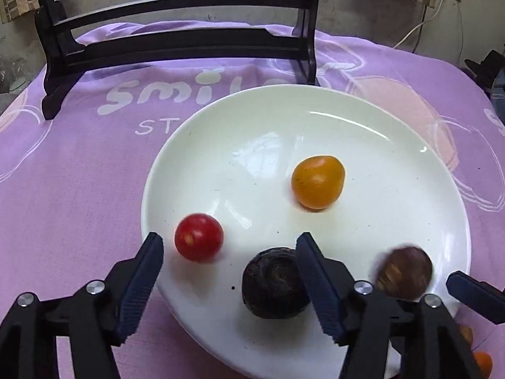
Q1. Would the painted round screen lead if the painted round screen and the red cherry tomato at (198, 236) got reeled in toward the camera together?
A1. no

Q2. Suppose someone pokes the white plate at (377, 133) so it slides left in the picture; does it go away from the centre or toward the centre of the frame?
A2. toward the centre

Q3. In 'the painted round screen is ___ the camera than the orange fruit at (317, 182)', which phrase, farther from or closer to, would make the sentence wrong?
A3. closer to

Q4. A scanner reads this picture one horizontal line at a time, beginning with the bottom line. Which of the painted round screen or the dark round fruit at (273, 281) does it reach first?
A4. the dark round fruit

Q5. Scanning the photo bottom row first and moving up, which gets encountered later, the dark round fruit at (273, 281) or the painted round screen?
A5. the painted round screen

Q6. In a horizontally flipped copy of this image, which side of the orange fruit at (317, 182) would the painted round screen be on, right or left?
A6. right

